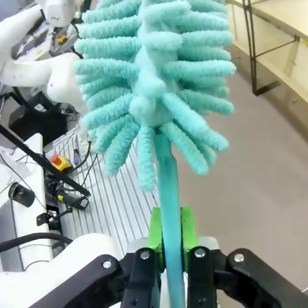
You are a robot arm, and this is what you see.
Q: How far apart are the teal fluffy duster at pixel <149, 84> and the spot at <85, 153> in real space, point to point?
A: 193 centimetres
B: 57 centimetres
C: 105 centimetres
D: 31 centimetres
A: C
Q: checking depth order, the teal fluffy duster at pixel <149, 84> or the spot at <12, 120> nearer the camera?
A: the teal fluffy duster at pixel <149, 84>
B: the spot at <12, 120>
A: A
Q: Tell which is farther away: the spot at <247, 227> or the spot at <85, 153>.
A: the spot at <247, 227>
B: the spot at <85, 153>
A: B
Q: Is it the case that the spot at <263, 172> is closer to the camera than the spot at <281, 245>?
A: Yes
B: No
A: B
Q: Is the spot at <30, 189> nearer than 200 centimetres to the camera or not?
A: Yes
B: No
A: A
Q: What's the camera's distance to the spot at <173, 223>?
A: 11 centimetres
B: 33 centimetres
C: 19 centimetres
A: A
